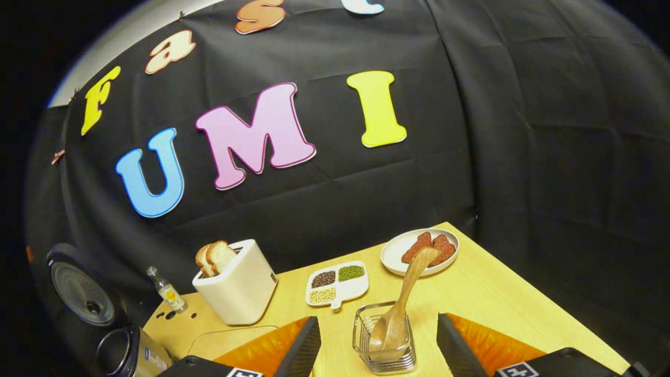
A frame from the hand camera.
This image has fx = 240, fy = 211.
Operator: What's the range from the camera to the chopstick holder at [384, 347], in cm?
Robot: 23.1 centimeters.
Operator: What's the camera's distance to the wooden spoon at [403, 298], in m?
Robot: 0.261 meters.
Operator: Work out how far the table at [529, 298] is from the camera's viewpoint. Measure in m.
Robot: 0.273 meters.
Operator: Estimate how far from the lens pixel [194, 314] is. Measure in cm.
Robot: 56.7 centimeters.
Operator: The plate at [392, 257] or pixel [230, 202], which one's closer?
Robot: The plate at [392, 257].
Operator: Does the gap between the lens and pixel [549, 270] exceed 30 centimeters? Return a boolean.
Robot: True
